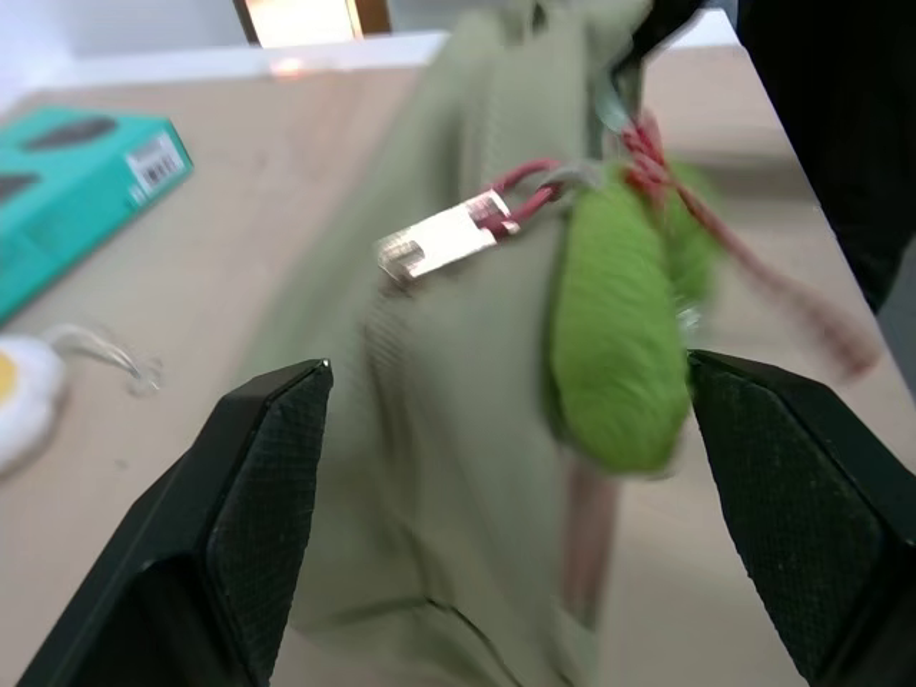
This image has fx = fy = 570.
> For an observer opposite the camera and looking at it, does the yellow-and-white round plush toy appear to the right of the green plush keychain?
yes
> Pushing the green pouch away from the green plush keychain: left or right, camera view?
left
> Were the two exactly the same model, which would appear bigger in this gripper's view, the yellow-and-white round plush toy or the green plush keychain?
the green plush keychain
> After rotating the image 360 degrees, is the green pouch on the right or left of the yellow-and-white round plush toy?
right
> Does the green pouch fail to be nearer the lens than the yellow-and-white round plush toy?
no
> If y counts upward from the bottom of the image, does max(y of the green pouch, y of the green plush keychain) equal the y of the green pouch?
no
